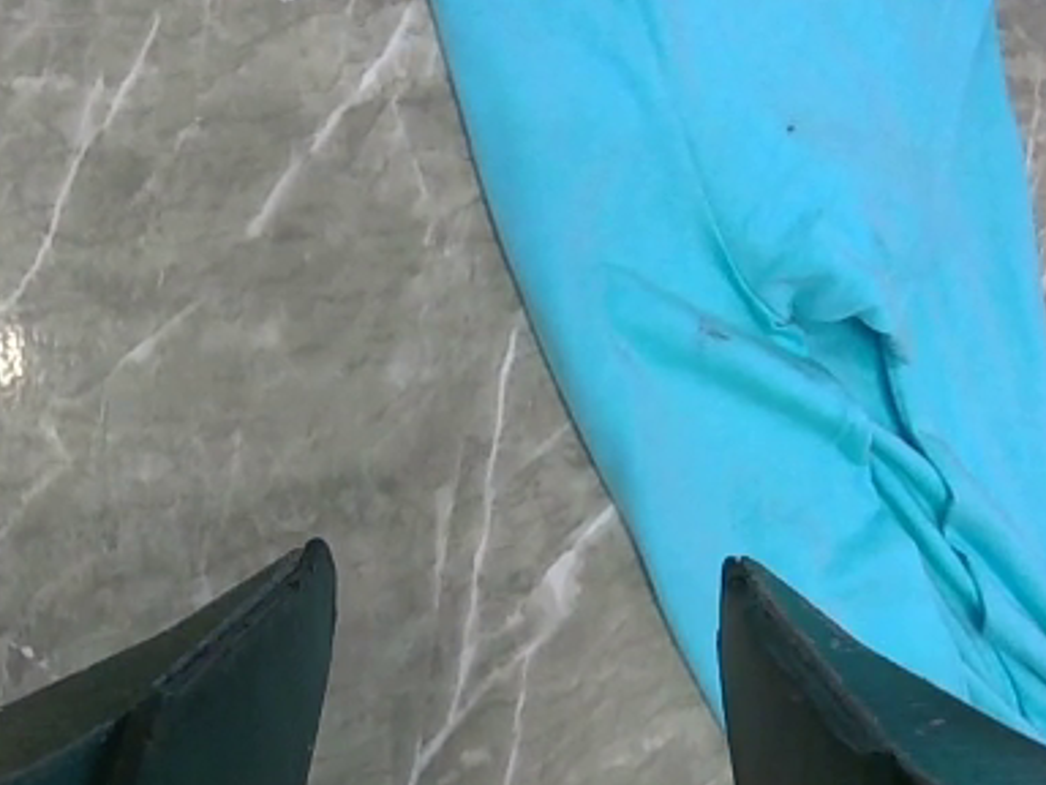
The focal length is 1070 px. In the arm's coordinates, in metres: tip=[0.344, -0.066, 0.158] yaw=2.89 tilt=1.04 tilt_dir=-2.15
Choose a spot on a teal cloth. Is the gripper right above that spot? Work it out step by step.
Teal cloth: pixel (712, 1)
Going straight down, the gripper lands at: (278, 551)
Error right in the image ≈ 0.130 m
Error up in the image ≈ 0.176 m
Image right, in the arm's axes = (cos(yaw), sin(yaw)) = (cos(2.89), sin(2.89)) = (-0.969, 0.249)
Image up, in the arm's axes = (-sin(yaw), cos(yaw)) = (-0.249, -0.969)
Move = error right * image right + error up * image up = 0.130 * (-0.969, 0.249) + 0.176 * (-0.249, -0.969) = (-0.170, -0.138) m
Target = tip + move = (0.344, -0.066) + (-0.170, -0.138) = (0.174, -0.204) m
Length of the move = sqrt((-0.170)^2 + (-0.138)^2) = 0.219 m
Lined up (within 0.02 m)? 0.219 >= 0.02, so no
